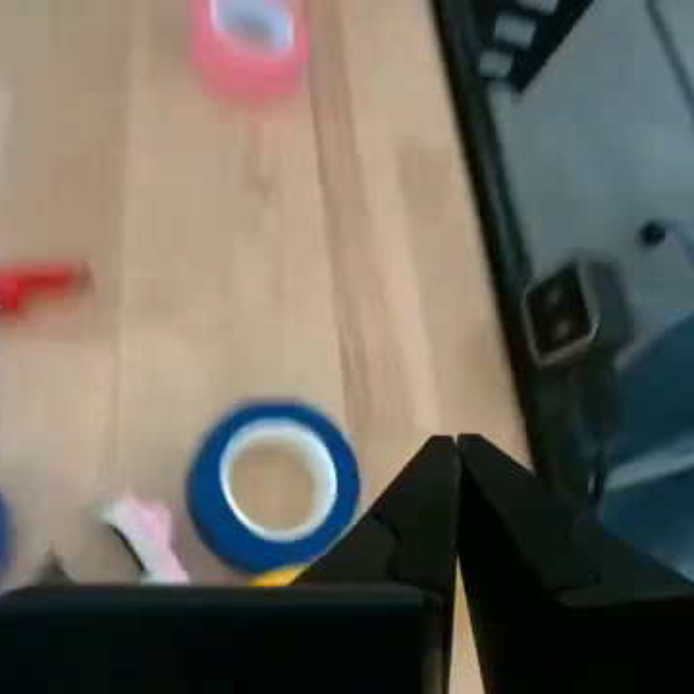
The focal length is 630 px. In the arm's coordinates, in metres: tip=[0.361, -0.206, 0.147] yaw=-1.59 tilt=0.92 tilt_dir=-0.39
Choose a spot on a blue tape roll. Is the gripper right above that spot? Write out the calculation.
Blue tape roll: pixel (257, 548)
Where the gripper would land: (256, 574)
Offset right in the image ~ -0.001 m
Offset up in the image ~ 0.009 m
Image right, in the arm's axes = (cos(yaw), sin(yaw)) = (cos(-1.59), sin(-1.59)) = (-0.019, -1.000)
Image up, in the arm's axes = (-sin(yaw), cos(yaw)) = (1.000, -0.019)
Move = offset right * image right + offset up * image up = -0.001 * (-0.019, -1.000) + 0.009 * (1.000, -0.019) = (0.009, 0.001) m
Target = tip + move = (0.361, -0.206) + (0.009, 0.001) = (0.370, -0.205) m
Length of the move = sqrt(0.009**2 + 0.001**2) = 0.009 m
Lined up (within 0.02 m)? 0.009 < 0.02, so yes
